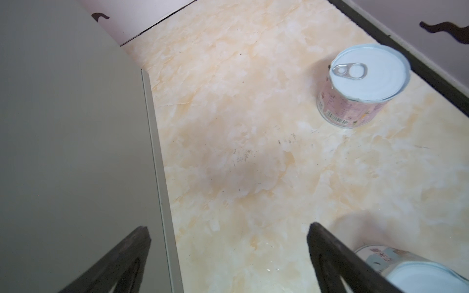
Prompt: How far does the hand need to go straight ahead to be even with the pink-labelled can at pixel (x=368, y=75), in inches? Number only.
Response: 5.1

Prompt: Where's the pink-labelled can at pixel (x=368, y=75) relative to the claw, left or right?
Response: right

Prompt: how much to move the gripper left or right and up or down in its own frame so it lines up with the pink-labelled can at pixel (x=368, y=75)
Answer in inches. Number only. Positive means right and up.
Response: 6.3, 2.5

